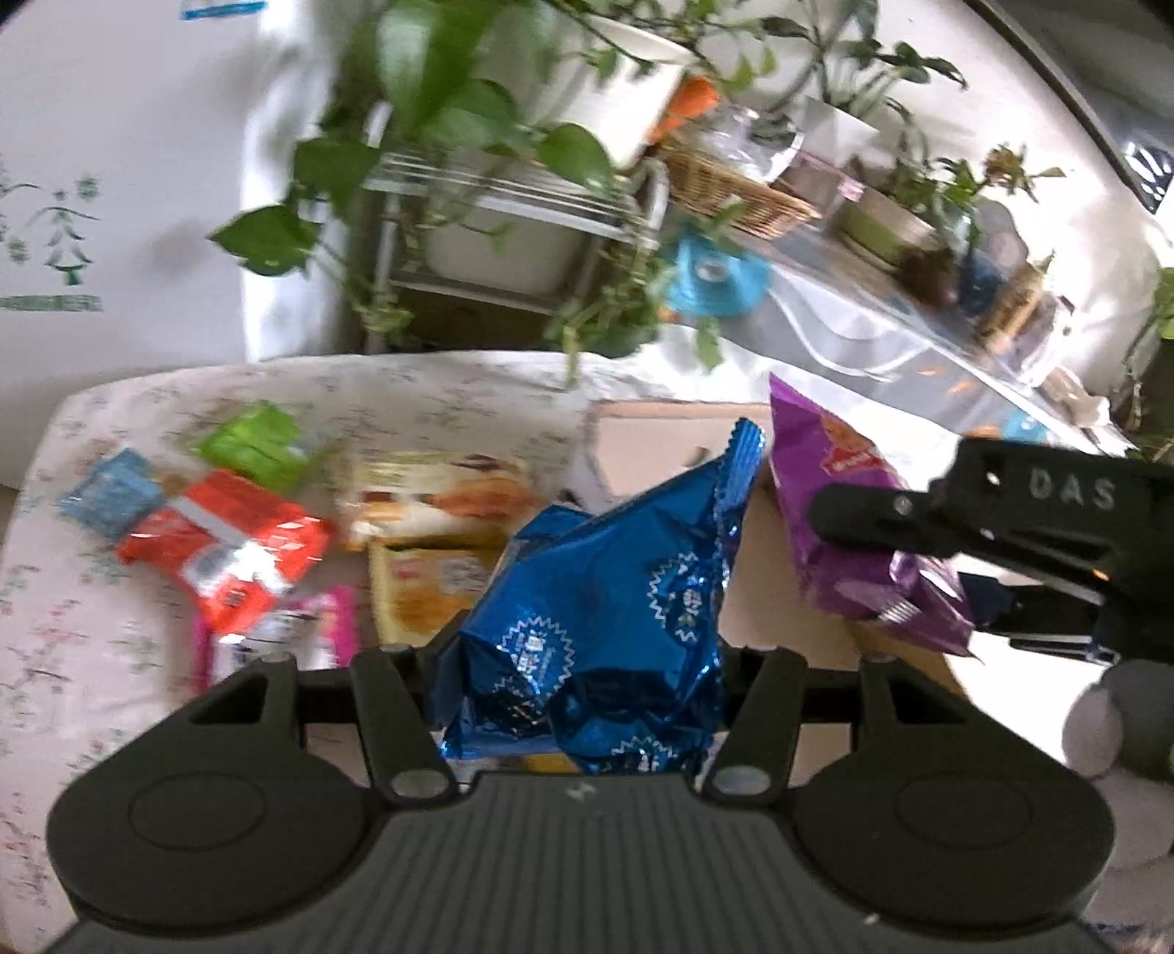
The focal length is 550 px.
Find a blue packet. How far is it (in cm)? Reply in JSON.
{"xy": [588, 650], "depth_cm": 10.0}
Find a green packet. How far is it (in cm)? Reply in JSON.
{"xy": [263, 442], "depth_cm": 31.2}
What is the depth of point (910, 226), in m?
0.623
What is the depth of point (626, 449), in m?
0.326
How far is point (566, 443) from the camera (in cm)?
41.6
